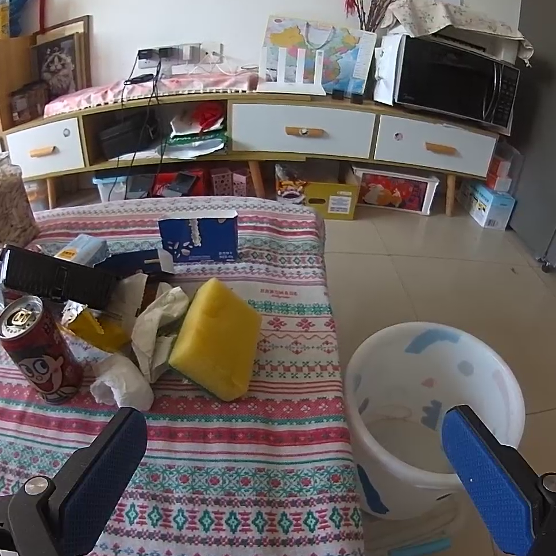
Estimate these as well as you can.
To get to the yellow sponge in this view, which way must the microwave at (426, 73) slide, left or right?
Left.
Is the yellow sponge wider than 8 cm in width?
No.
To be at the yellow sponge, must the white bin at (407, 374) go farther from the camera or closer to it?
Closer.
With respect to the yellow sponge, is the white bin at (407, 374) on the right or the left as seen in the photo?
Right.
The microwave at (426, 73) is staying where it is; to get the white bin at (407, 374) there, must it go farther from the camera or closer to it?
Farther.
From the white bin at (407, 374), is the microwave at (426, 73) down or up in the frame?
Up.
